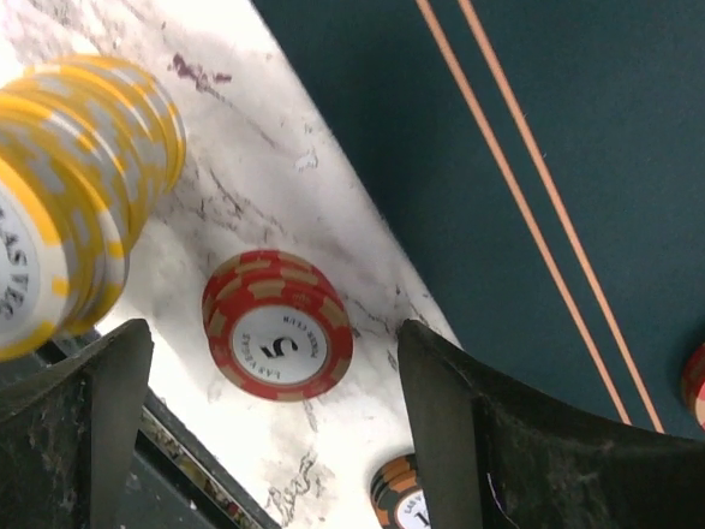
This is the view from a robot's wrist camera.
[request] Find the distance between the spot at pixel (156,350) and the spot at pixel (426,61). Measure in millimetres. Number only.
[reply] 115
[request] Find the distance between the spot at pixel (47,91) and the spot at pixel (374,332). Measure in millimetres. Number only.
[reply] 103
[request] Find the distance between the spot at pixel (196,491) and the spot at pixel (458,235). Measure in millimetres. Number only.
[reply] 140
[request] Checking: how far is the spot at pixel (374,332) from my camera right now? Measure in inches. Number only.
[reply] 6.1
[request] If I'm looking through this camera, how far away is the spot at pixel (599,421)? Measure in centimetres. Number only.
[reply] 8.3
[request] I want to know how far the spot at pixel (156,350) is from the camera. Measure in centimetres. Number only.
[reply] 16.0
